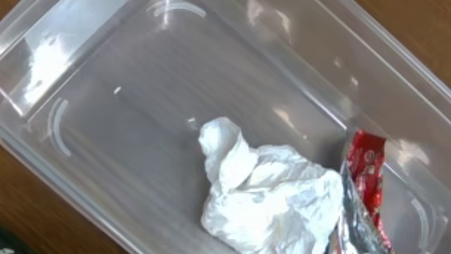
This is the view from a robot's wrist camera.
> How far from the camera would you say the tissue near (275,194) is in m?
0.315 m
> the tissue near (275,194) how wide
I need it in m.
0.089 m
